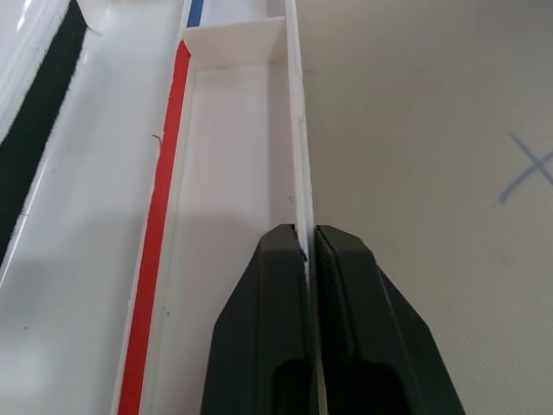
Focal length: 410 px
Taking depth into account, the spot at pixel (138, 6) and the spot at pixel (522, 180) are 16.4 cm apart.
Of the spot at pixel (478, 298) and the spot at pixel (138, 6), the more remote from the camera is the spot at pixel (138, 6).
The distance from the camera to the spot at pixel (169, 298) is 10.4 cm.
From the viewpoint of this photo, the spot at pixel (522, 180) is 12.0 cm away.
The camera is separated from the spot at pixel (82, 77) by 15.7 cm.
